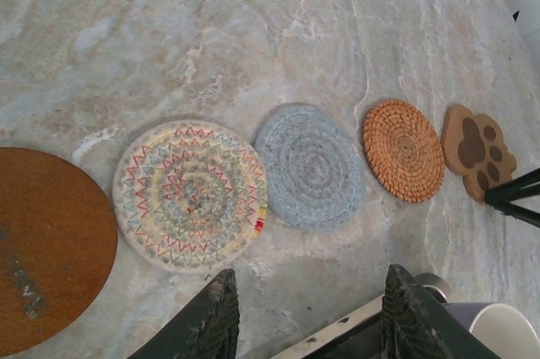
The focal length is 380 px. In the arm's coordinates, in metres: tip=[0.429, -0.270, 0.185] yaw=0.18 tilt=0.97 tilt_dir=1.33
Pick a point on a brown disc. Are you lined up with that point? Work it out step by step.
Brown disc: pixel (59, 227)
Going straight down, the gripper lands at: (168, 296)
Gap right in the picture: about -0.067 m
Gap up in the picture: about 0.036 m
Picture right, in the arm's axes = (cos(yaw), sin(yaw)) = (cos(0.18), sin(0.18)) = (0.984, 0.179)
Picture up, in the arm's axes = (-sin(yaw), cos(yaw)) = (-0.179, 0.984)
Move = gap right * picture right + gap up * picture up = -0.067 * (0.984, 0.179) + 0.036 * (-0.179, 0.984) = (-0.072, 0.023) m
Target = tip + move = (0.429, -0.270) + (-0.072, 0.023) = (0.357, -0.247) m
Length of the move = sqrt((-0.072)^2 + 0.023^2) = 0.076 m
Lined up (within 0.02 m)? 0.076 >= 0.02, so no
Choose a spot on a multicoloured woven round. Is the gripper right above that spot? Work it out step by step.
Multicoloured woven round: pixel (190, 188)
Going straight down, the gripper lands at: (168, 296)
Gap right in the picture: about 0.004 m
Gap up in the picture: about 0.069 m
Picture right, in the arm's axes = (cos(yaw), sin(yaw)) = (cos(0.18), sin(0.18)) = (0.984, 0.179)
Picture up, in the arm's axes = (-sin(yaw), cos(yaw)) = (-0.179, 0.984)
Move = gap right * picture right + gap up * picture up = 0.004 * (0.984, 0.179) + 0.069 * (-0.179, 0.984) = (-0.008, 0.069) m
Target = tip + move = (0.429, -0.270) + (-0.008, 0.069) = (0.421, -0.201) m
Length of the move = sqrt((-0.008)^2 + 0.069^2) = 0.069 m
Lined up (within 0.02 m)? 0.069 >= 0.02, so no
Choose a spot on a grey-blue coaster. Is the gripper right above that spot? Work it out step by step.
Grey-blue coaster: pixel (310, 159)
Going straight down, the gripper lands at: (168, 296)
Gap right in the picture: about 0.099 m
Gap up in the picture: about 0.108 m
Picture right, in the arm's axes = (cos(yaw), sin(yaw)) = (cos(0.18), sin(0.18)) = (0.984, 0.179)
Picture up, in the arm's axes = (-sin(yaw), cos(yaw)) = (-0.179, 0.984)
Move = gap right * picture right + gap up * picture up = 0.099 * (0.984, 0.179) + 0.108 * (-0.179, 0.984) = (0.078, 0.124) m
Target = tip + move = (0.429, -0.270) + (0.078, 0.124) = (0.507, -0.146) m
Length of the move = sqrt(0.078^2 + 0.124^2) = 0.146 m
Lined up (within 0.02 m)? 0.146 >= 0.02, so no
